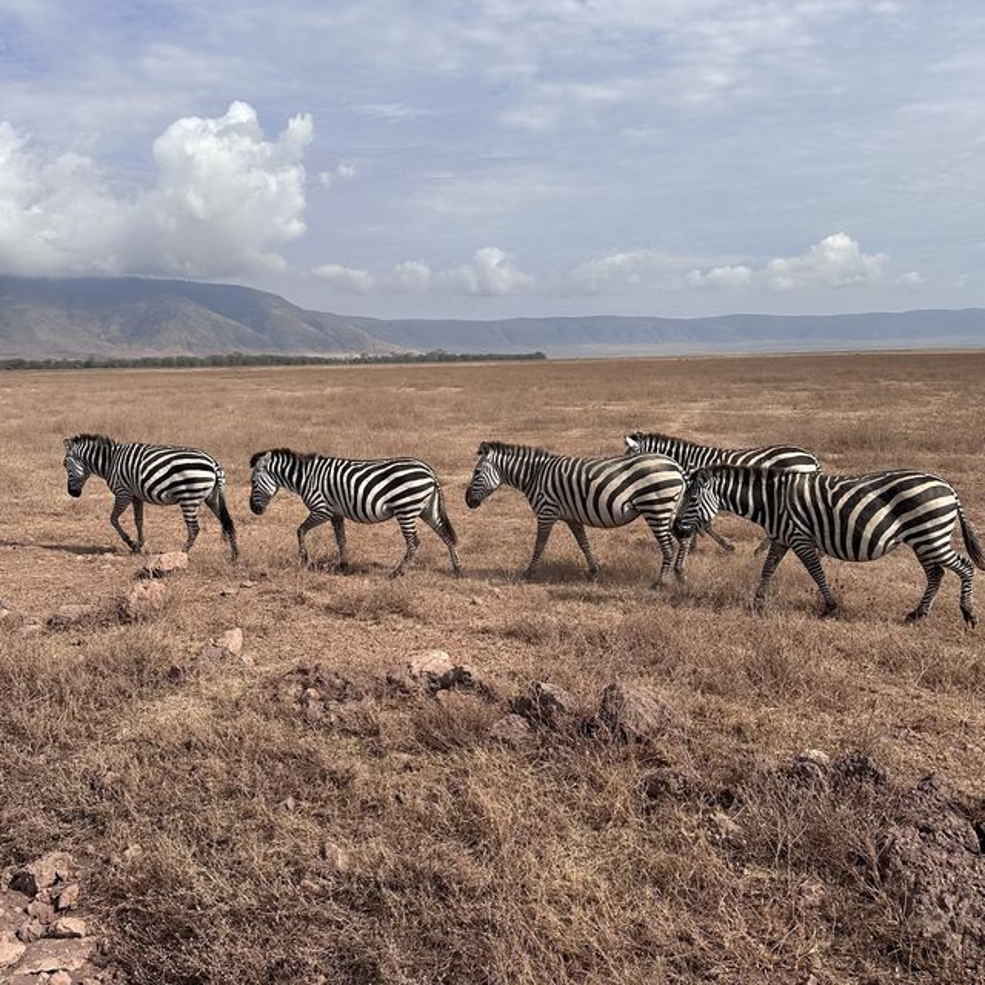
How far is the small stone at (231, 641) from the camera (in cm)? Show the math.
Edges: (236, 627), (236, 656)
True size: about 25.8 cm
Apparent size = 656 - 627 = 29 px
Focal length: about 760 px
Depth = focal length * true size / apparent size = 760 * 25.8 / 29 = 676.1 cm
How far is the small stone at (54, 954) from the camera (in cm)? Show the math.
Edges: (24, 953), (95, 952)
True size: about 31.3 cm
Apparent size = sqrt((95 - 24)^2 + (953 - 952)^2) = 71 px
Depth = focal length * true size / apparent size = 760 * 31.3 / 71 = 335.0 cm
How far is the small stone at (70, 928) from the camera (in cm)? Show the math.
Edges: (49, 927), (88, 929)
True size: about 17.8 cm
Apparent size = sqrt((88 - 49)^2 + (929 - 927)^2) = 39 px
Depth = focal length * true size / apparent size = 760 * 17.8 / 39 = 346.9 cm
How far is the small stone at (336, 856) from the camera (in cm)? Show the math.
Edges: (323, 845), (349, 868)
True size: about 17.3 cm
Apparent size = sqrt((349 - 323)^2 + (868 - 845)^2) = 35 px
Depth = focal length * true size / apparent size = 760 * 17.3 / 35 = 375.7 cm
